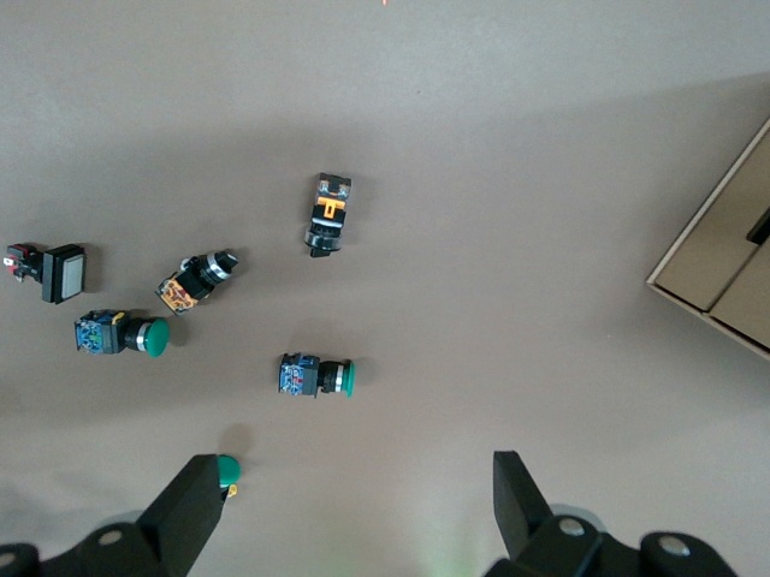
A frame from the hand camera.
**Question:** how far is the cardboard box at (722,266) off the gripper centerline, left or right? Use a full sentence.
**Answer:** Measured sideways from the fingers, the position of the cardboard box at (722,266) is 32.0cm to the right.

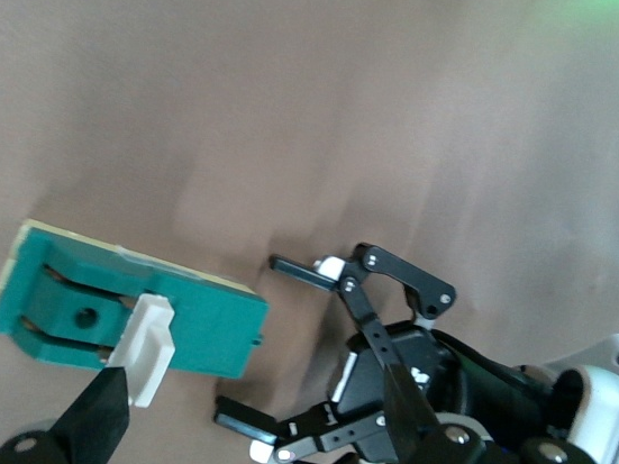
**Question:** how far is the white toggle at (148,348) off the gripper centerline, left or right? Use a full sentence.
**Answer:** Measured sideways from the fingers, the position of the white toggle at (148,348) is 3.8cm to the left.

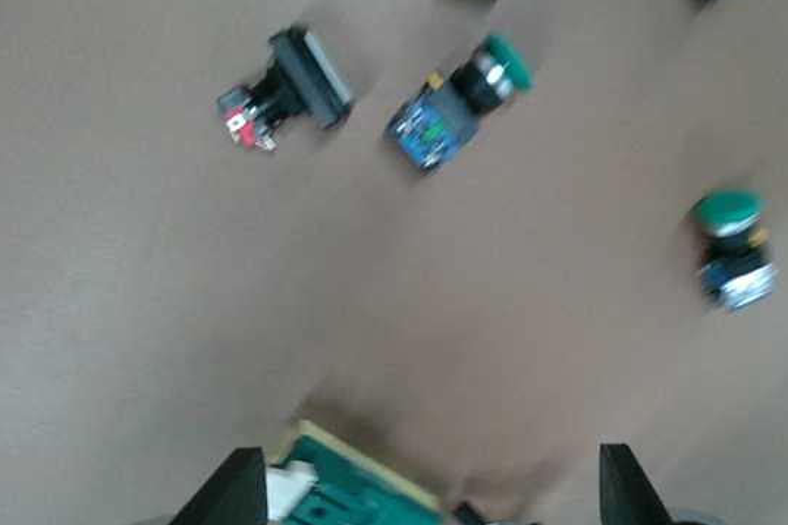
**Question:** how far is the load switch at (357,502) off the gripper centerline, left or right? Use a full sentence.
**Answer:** Measured sideways from the fingers, the position of the load switch at (357,502) is 5.7cm to the left.

